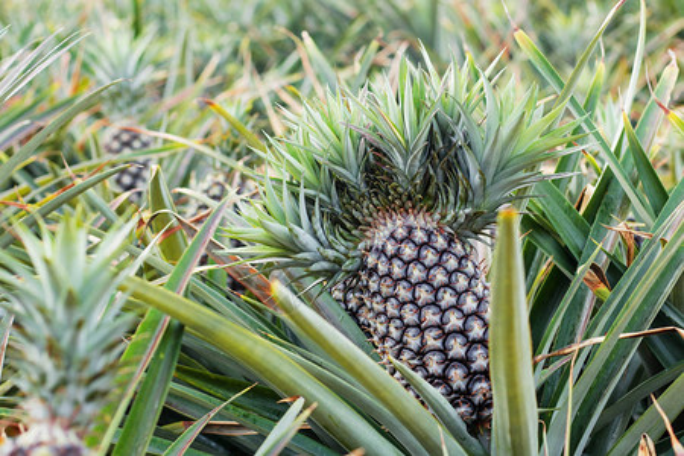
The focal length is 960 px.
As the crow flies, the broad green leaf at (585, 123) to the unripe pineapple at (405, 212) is 19.2 centimetres.
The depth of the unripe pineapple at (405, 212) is 74.8 centimetres.
